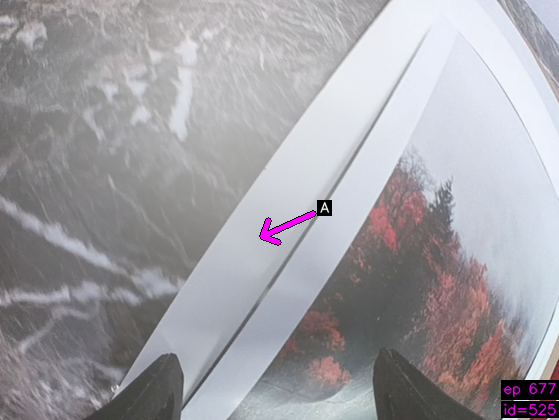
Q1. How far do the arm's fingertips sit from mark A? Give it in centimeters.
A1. 4.7

